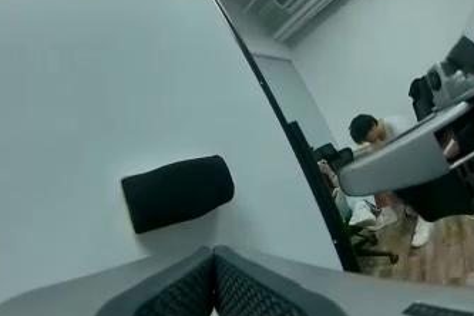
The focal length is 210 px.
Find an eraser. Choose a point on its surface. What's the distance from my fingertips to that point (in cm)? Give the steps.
Where the fingertips would meet: pixel (228, 237), depth ~ 11.0 cm
Eraser: pixel (177, 192), depth ~ 18.8 cm
Forward = object depth - fingertip depth = 18.8 - 11.0 = 7.8 cm
Right of the fingertips ~ -4.1 cm
Down from the fingertips ~ -0.5 cm
Total distance = sqrt(forward**2 + right**2 + down**2) = sqrt(7.8**2 + (-4.1)**2 + (-0.5)**2) = 8.8 cm
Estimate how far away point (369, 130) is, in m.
1.597
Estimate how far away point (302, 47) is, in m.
3.331
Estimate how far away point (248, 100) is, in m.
0.349
